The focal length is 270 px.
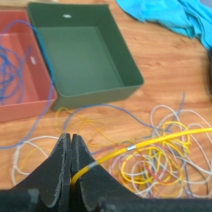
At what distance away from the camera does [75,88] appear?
0.522 m

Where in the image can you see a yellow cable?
[179,134]

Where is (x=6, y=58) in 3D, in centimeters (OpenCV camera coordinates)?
(-18.1, -8.6, 47.8)

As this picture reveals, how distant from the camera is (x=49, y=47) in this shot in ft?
1.772

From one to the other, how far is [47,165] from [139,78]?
447mm

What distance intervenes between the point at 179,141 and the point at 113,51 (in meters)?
0.230

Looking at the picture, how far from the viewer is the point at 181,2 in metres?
0.770

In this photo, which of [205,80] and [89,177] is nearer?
[89,177]

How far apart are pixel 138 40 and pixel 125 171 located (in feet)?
1.114

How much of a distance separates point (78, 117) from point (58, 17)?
21.3 centimetres

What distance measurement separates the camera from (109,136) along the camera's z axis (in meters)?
0.509

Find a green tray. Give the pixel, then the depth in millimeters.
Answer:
(97, 95), 481 millimeters

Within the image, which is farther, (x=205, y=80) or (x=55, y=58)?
(x=205, y=80)

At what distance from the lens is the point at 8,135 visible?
42.0 centimetres

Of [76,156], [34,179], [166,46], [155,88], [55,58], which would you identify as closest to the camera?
[34,179]

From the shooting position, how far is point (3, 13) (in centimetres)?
45.9

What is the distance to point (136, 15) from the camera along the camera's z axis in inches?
27.60

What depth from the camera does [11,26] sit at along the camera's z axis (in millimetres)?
492

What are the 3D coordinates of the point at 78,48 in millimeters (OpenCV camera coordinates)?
(-59, -120, 572)
